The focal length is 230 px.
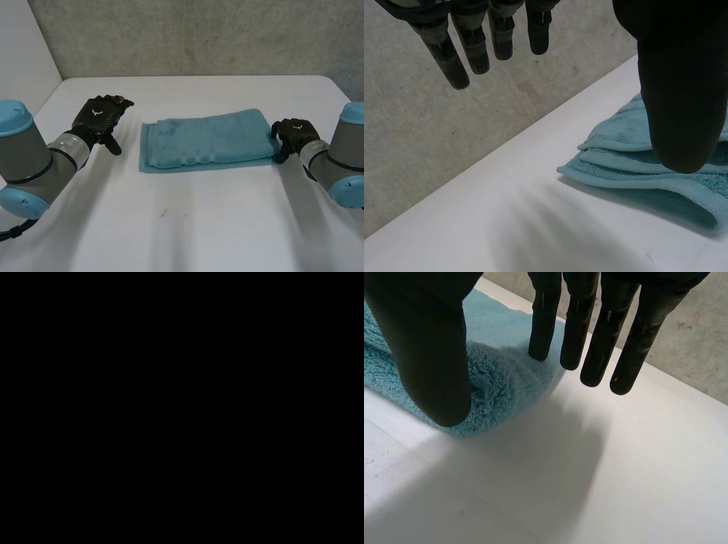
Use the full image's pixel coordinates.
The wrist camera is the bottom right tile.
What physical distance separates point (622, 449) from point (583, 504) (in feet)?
0.25

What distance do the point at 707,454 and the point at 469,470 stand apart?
26.0 centimetres

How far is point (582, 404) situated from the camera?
21.8 cm

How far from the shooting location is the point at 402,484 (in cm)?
9.7

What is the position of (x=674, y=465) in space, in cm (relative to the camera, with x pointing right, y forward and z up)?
(11.8, 20.0, -5.4)

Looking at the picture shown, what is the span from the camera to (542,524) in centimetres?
10.8

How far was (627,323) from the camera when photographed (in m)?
0.54

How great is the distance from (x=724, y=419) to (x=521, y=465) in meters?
0.44

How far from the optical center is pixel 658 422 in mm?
263

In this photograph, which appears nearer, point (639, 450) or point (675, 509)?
point (675, 509)

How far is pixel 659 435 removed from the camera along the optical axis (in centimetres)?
23.6

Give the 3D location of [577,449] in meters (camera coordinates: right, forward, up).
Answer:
(0.024, 0.163, -0.032)

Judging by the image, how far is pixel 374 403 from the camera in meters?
0.13

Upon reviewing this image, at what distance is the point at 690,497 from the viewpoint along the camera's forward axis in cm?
17.3

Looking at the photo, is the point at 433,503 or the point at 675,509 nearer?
the point at 433,503

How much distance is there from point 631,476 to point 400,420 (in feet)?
0.51
